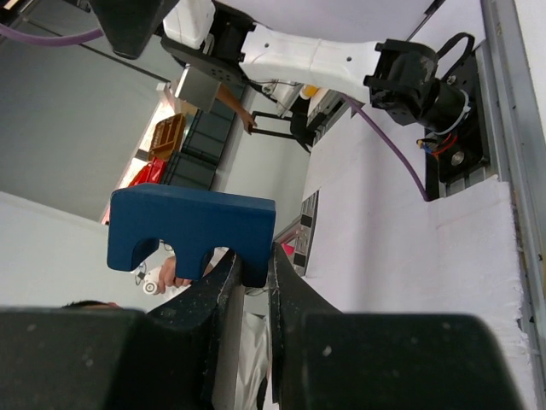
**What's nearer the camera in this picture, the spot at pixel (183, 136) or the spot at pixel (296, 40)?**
The spot at pixel (296, 40).

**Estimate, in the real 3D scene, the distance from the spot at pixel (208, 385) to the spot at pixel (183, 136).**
275.1 centimeters.

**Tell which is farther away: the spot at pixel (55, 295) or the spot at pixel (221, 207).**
The spot at pixel (55, 295).

